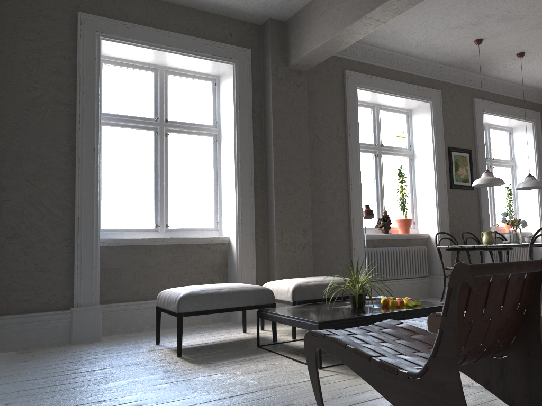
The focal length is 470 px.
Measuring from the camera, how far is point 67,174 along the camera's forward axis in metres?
4.14

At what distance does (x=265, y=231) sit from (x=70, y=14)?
110 inches

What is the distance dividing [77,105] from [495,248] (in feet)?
15.1

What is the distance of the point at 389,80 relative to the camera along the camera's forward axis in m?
6.29

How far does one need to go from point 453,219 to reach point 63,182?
509 cm

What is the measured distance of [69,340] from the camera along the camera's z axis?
158 inches

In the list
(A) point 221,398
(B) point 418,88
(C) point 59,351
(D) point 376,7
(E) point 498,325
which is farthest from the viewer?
(B) point 418,88

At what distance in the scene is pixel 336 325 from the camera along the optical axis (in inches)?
120

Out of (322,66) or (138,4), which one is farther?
(322,66)

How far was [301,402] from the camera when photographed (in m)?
2.34

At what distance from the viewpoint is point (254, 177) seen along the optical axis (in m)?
5.11

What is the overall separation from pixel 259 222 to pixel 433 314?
2701mm

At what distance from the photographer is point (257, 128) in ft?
17.0

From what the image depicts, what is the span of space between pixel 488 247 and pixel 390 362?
392cm

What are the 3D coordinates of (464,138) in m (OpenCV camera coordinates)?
(2.60, -0.97, 7.05)

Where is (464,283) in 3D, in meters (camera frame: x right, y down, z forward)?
(0.59, 0.28, 1.60)

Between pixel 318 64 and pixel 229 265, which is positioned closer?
pixel 229 265

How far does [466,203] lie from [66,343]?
18.1 feet

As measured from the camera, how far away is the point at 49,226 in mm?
4023

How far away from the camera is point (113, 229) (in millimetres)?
4672

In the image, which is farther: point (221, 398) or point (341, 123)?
point (341, 123)

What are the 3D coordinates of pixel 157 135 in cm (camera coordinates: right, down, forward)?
(-142, -73, 500)

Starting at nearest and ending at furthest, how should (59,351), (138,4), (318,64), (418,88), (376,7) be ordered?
(59,351) < (376,7) < (138,4) < (318,64) < (418,88)
